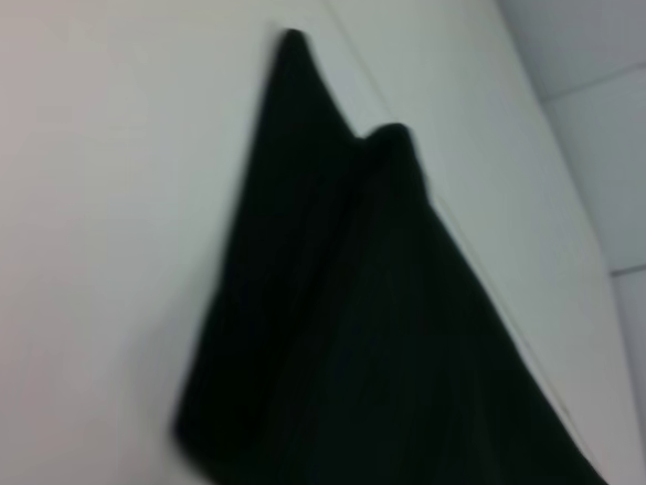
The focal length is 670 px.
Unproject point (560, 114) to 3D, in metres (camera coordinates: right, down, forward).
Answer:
(0.373, -0.202, 1.077)

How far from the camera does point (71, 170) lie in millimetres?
189

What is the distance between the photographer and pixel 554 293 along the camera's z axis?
2.527ft

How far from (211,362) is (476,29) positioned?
711mm

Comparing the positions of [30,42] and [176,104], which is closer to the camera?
[30,42]

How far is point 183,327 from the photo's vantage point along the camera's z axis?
0.212 m

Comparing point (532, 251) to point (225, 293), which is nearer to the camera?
point (225, 293)

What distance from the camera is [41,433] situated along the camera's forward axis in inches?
6.18

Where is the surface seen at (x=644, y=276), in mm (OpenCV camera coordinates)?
(552, 59, 1178)

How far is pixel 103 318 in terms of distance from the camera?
18.4 centimetres

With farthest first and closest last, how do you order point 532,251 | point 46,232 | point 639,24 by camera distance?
point 639,24
point 532,251
point 46,232

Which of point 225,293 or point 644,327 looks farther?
point 644,327

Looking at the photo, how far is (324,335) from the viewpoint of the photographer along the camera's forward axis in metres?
0.285

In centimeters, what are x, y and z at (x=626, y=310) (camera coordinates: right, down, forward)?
(51.3, 11.6, 115.6)

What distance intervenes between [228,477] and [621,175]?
106.3cm

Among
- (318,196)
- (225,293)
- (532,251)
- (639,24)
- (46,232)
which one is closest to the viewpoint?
(46,232)

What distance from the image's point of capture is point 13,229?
16.7 cm

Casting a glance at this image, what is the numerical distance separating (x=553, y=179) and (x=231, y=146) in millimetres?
817

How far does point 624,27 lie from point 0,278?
1012 millimetres

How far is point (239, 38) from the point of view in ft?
0.985

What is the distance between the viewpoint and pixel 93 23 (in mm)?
216

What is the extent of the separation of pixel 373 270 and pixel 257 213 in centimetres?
9.4

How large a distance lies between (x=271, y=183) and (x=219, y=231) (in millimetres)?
50
